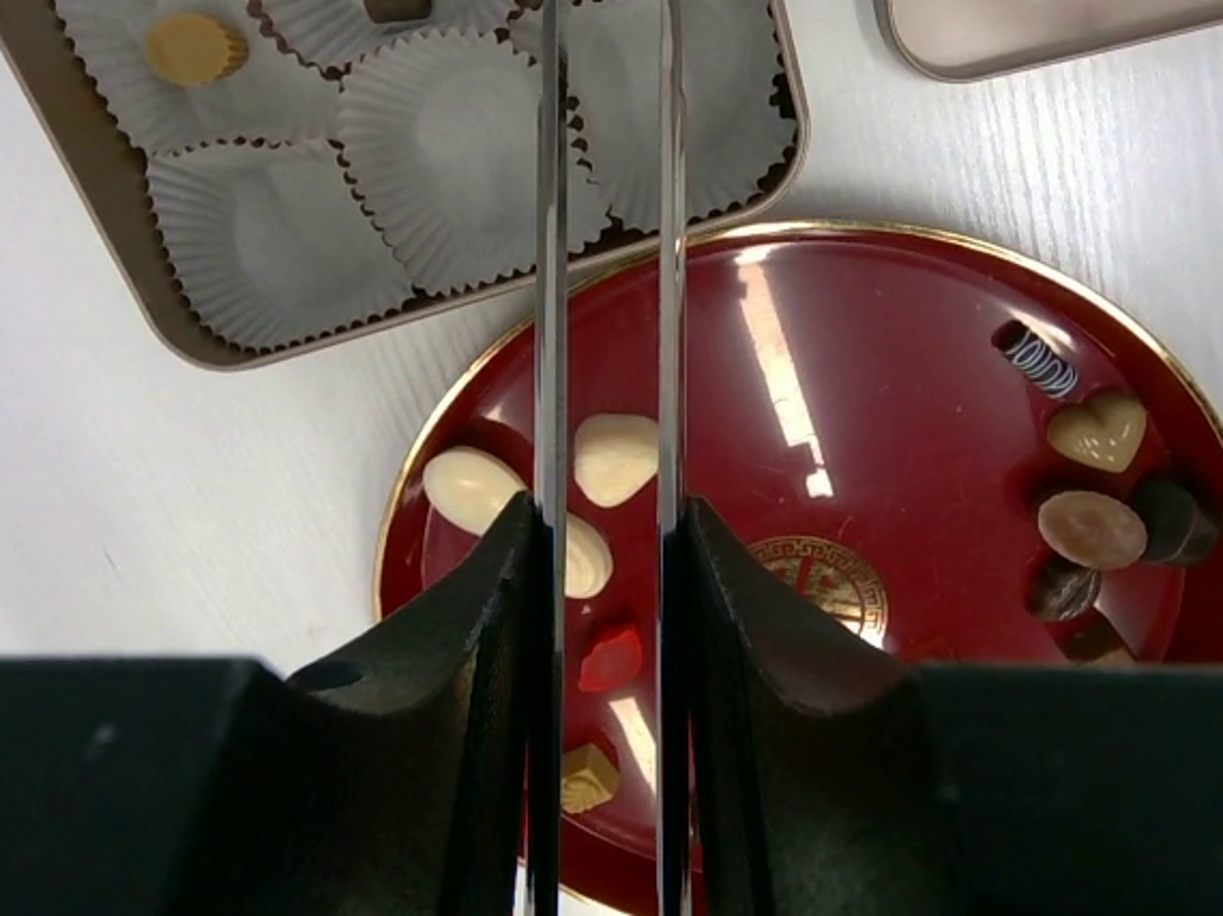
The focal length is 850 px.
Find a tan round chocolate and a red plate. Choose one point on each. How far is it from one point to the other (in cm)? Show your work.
Tan round chocolate: pixel (1091, 528), depth ≈ 27.5 cm
Red plate: pixel (867, 438), depth ≈ 28.6 cm
Offset across the image ≈ 7.6 cm
Depth offset = 28.6 - 27.5 = 1.1 cm
Total distance = √(offset across the image² + depth offset²) = √(7.6² + 1.1²) = 7.7 cm
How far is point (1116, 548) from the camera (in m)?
0.28
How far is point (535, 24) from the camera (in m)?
0.22
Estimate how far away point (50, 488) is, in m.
0.32
